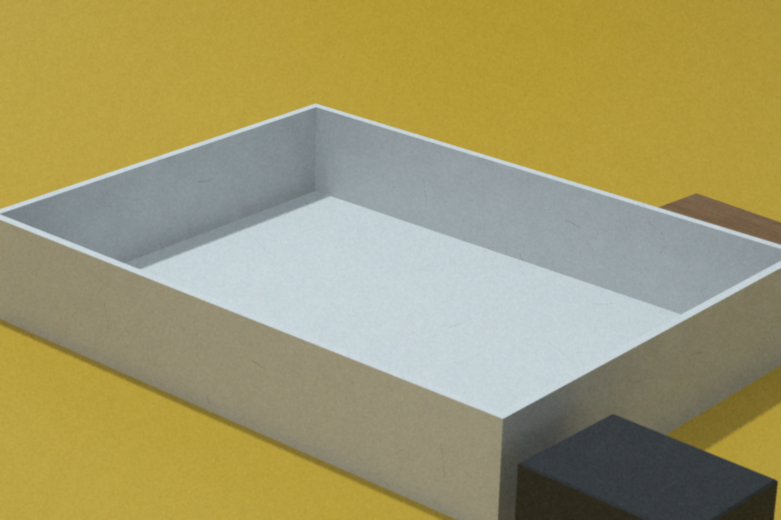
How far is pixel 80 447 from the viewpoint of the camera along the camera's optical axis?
0.804m

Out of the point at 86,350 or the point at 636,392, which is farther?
the point at 86,350

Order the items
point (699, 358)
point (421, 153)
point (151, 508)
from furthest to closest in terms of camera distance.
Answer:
point (421, 153) > point (699, 358) > point (151, 508)

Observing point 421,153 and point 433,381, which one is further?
point 421,153

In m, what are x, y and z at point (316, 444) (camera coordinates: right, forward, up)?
(-0.028, 0.799, -0.070)

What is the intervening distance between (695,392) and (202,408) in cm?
19.7

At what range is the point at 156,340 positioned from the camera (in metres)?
0.844

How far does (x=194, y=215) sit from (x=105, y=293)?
14.0 centimetres

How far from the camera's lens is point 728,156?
1.128m

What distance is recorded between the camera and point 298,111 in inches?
40.61

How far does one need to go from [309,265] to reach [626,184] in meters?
0.201

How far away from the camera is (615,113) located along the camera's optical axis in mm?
1190

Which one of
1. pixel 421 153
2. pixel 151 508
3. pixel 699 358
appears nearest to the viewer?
pixel 151 508

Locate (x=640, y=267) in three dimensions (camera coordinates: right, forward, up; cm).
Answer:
(11.1, 93.4, -0.3)

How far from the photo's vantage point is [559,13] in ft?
4.515

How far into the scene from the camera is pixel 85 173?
1080 millimetres

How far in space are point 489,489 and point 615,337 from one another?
17.5cm

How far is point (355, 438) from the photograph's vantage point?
78.3 cm

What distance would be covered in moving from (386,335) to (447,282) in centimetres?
6.5

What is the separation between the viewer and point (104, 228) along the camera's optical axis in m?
0.948

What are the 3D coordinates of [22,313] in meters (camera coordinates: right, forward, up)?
(-0.158, 0.899, -0.023)

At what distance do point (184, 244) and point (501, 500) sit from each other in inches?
11.54

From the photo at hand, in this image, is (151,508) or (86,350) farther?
(86,350)
